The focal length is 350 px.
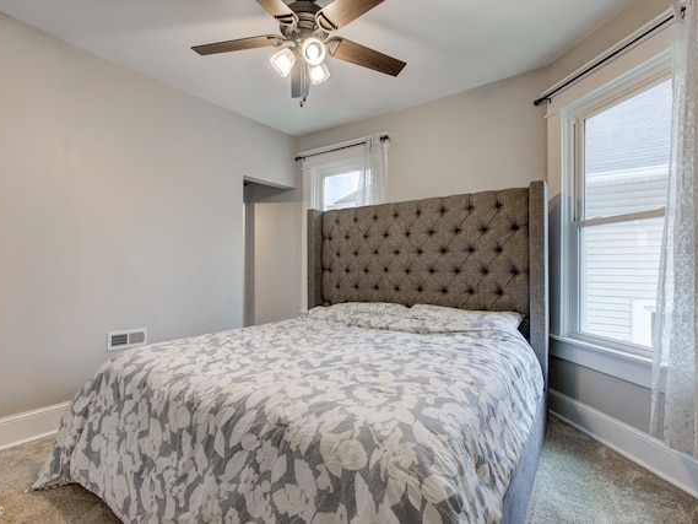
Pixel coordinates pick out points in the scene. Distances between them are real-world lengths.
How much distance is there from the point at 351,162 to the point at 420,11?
162 centimetres

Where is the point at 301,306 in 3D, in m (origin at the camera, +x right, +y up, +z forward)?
(-0.51, -0.47, 3.65)

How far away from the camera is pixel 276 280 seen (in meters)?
3.86

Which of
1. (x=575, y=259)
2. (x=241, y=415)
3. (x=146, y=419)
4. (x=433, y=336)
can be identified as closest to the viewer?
(x=241, y=415)

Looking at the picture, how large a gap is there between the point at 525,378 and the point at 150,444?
153 cm

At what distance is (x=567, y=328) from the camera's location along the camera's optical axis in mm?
2334

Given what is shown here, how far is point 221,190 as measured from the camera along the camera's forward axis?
10.1 ft

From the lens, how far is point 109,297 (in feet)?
7.77

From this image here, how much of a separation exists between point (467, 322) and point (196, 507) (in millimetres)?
1559

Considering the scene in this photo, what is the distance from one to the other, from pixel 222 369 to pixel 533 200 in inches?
78.4

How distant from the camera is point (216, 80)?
262cm

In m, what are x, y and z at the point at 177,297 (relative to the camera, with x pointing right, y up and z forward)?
(-1.38, -0.28, 2.74)

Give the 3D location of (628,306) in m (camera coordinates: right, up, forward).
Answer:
(1.58, -0.25, 2.01)

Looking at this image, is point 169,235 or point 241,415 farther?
point 169,235

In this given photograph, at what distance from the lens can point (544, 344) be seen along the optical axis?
6.82 ft

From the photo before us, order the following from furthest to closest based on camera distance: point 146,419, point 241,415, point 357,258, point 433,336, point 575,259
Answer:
point 357,258
point 575,259
point 433,336
point 146,419
point 241,415

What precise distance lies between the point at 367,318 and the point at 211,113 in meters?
2.23

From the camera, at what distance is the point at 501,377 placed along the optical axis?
130 cm

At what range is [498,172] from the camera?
2661mm

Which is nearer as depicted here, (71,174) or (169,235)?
(71,174)

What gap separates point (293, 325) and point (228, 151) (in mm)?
1818

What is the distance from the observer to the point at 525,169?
2.57 m

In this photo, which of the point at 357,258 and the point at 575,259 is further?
the point at 357,258
